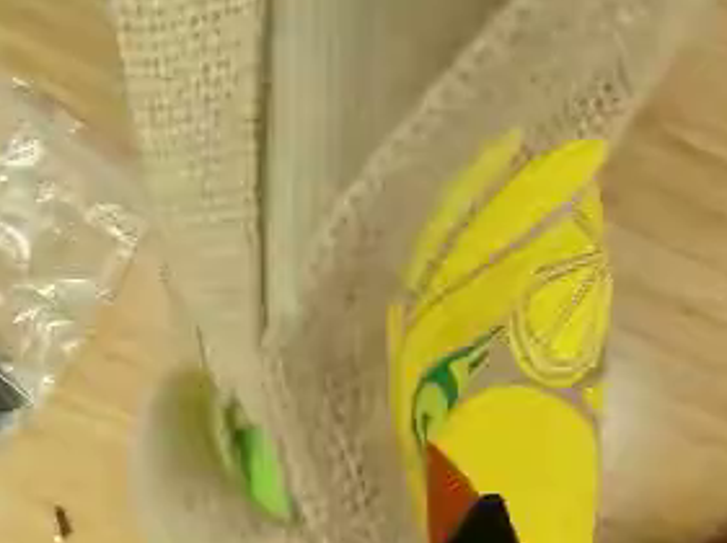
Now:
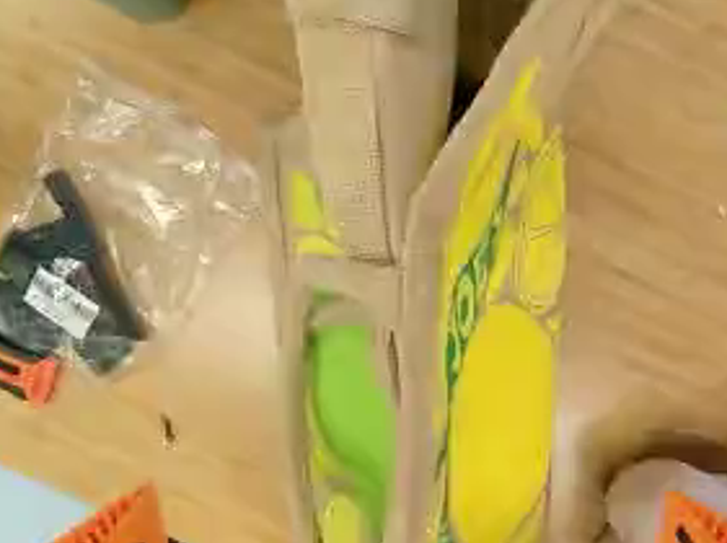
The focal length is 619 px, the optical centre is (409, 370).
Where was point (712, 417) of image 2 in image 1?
out of view
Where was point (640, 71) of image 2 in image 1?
out of view
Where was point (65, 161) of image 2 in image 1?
out of view
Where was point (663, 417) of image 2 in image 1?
out of view
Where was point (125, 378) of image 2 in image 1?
out of view
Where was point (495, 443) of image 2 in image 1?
out of view
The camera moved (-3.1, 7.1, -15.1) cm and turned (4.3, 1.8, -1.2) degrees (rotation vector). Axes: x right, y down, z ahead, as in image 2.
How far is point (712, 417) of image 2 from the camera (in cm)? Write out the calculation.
In image 1: out of view, so can't triangulate
Estimated depth ~ 51.1 cm
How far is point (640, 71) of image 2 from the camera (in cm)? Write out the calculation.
In image 1: out of view, so can't triangulate
Estimated depth ~ 45.3 cm
